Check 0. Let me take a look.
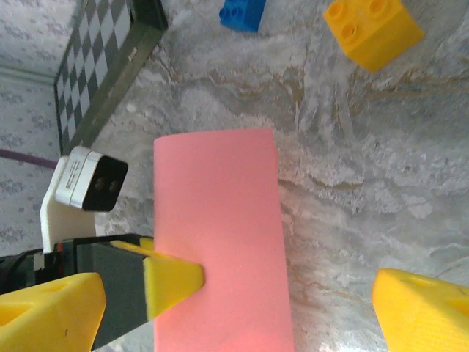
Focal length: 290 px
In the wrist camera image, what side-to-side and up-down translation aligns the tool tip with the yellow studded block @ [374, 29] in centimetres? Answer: 6.8 to the right / 7.8 up
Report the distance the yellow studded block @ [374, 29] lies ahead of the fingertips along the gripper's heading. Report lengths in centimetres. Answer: 8.9
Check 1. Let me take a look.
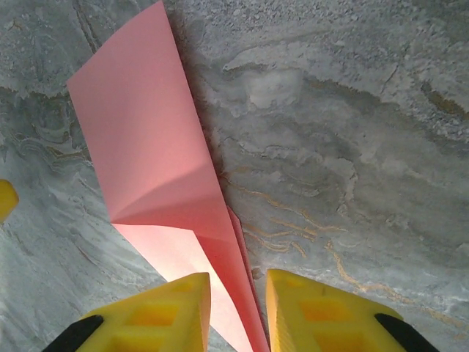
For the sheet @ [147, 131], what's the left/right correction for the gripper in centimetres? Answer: 5.0 to the left
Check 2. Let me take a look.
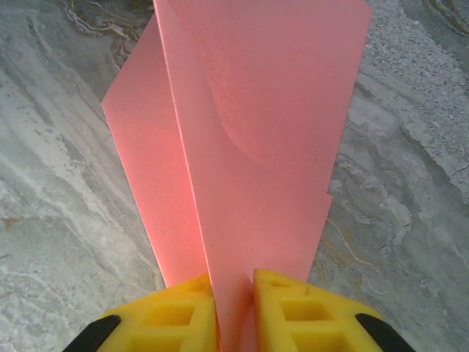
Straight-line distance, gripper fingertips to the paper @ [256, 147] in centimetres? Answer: 5.4
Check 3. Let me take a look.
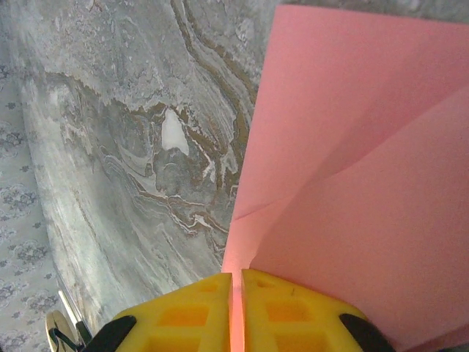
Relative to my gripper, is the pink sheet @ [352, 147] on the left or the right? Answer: right
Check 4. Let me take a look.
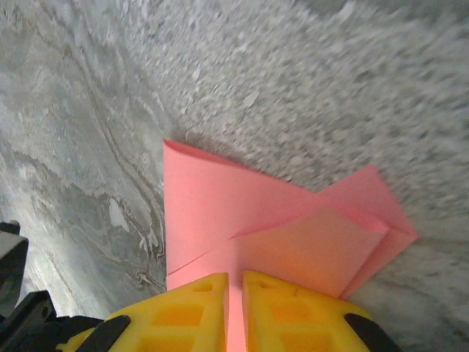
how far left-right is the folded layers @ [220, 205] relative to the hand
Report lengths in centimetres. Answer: 0.6 to the left
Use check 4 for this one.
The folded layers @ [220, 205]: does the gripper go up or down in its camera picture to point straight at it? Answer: up
